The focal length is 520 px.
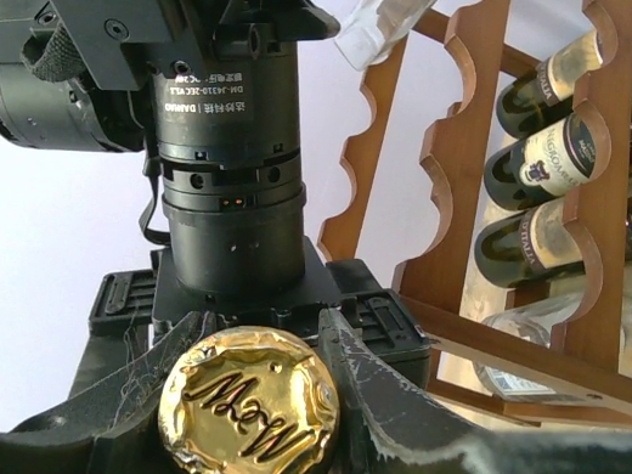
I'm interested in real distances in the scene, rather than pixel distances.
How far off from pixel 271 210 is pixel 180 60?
66 mm

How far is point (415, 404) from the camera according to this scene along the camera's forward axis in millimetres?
76

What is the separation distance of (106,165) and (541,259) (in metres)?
0.508

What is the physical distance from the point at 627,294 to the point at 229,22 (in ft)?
1.309

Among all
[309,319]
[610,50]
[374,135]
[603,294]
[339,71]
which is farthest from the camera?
[339,71]

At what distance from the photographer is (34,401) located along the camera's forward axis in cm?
58.8

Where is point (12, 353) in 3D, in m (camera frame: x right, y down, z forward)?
(-0.352, 0.135, 0.589)

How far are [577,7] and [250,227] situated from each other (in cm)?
66.6

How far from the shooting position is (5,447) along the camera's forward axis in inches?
1.25

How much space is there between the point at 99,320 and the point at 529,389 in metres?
0.378

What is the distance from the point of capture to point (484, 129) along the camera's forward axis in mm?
333

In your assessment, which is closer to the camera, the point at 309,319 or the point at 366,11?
the point at 309,319

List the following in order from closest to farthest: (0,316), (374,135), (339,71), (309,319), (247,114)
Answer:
(247,114), (309,319), (374,135), (0,316), (339,71)

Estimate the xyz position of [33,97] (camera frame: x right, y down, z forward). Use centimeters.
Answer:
(-10.9, -5.3, 19.5)

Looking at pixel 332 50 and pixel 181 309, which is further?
pixel 332 50

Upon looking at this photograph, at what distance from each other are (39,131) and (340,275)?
154mm

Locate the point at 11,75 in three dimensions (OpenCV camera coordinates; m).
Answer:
(-0.116, -0.061, 0.193)

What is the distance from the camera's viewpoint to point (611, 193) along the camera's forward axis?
13.99 inches

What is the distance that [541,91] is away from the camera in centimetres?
57.7

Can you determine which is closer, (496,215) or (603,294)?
(603,294)

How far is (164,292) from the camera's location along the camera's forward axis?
0.692 feet

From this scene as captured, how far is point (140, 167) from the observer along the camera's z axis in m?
0.654

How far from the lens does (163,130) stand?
19.1 centimetres
